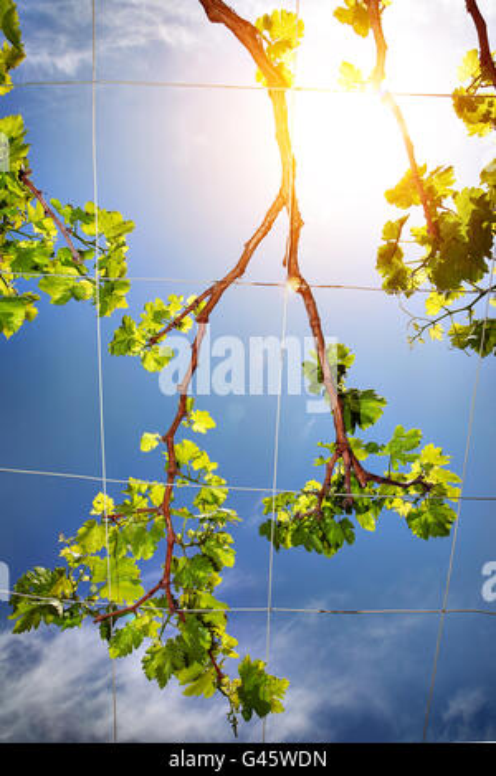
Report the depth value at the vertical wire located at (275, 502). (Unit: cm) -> About 119.1 centimetres
